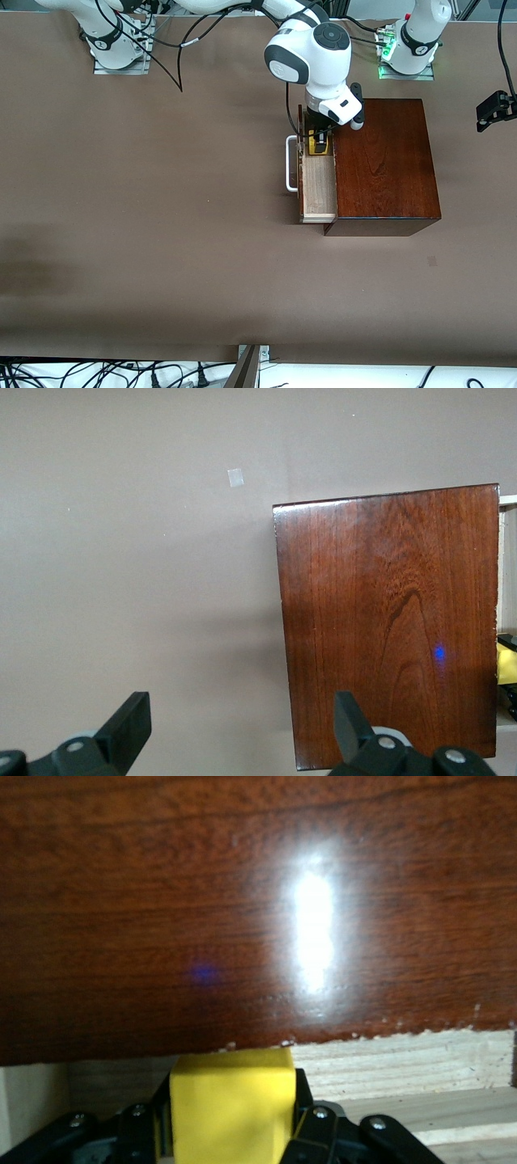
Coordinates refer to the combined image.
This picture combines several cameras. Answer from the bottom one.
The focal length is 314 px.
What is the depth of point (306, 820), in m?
0.103
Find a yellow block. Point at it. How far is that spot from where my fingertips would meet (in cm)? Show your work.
Where the fingertips would meet: pixel (239, 1085), depth ≈ 16.4 cm
Yellow block: pixel (231, 1102), depth ≈ 12.5 cm
Ahead = object depth - fingertip depth = 12.5 - 16.4 = -3.9 cm
Right of the fingertips ≈ -0.1 cm
Down from the fingertips ≈ -0.7 cm
Straight-line distance = √(ahead² + right² + down²) = √((-3.9)² + (-0.1)² + (-0.7)²) = 4.0 cm
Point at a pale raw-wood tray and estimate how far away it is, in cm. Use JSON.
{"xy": [420, 1060], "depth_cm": 20.9}
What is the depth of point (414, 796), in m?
0.106
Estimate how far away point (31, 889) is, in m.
0.096
